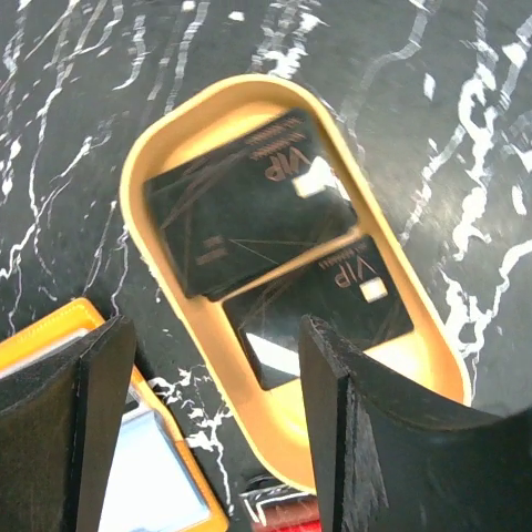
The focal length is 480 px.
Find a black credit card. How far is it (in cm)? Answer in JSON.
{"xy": [339, 288], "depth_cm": 24.4}
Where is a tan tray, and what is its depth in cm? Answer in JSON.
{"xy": [245, 100], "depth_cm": 21.6}
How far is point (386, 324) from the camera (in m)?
0.242
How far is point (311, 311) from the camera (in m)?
0.248
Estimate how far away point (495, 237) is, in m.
0.231
